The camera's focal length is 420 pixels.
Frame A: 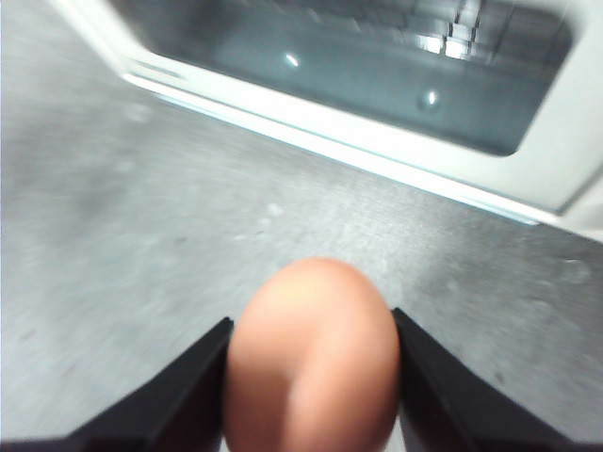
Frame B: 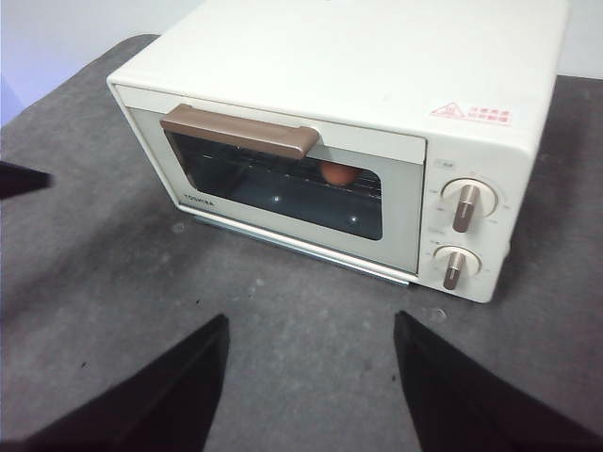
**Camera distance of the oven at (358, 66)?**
Around 0.335 meters.

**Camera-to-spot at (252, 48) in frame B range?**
About 0.379 meters.

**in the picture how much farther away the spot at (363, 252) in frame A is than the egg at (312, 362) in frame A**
0.189 meters, approximately.

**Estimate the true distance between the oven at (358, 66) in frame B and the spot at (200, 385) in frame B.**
Straight line: 0.294 meters.

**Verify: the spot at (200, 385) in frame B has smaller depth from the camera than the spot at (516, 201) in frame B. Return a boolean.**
True

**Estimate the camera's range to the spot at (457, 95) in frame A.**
The spot at (457, 95) in frame A sits about 0.273 meters away.

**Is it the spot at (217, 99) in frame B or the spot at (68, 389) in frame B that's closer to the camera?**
The spot at (217, 99) in frame B is closer to the camera.

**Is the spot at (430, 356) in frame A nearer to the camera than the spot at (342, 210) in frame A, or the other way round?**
It looks like the spot at (430, 356) in frame A is nearer.

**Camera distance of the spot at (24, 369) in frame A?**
It's about 0.283 meters away.

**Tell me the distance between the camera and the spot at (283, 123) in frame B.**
Its depth is about 0.325 meters.

